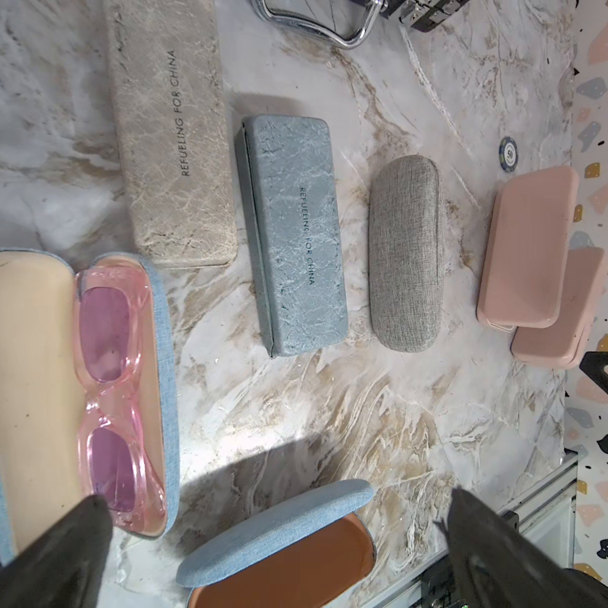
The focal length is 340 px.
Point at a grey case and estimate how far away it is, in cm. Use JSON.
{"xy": [285, 163], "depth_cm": 23.6}
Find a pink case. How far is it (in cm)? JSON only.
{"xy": [522, 281], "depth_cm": 36.6}
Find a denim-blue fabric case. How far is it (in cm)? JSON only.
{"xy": [292, 520], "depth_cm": 24.1}
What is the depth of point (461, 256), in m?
0.396
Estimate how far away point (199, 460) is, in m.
0.255
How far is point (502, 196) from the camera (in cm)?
39.7
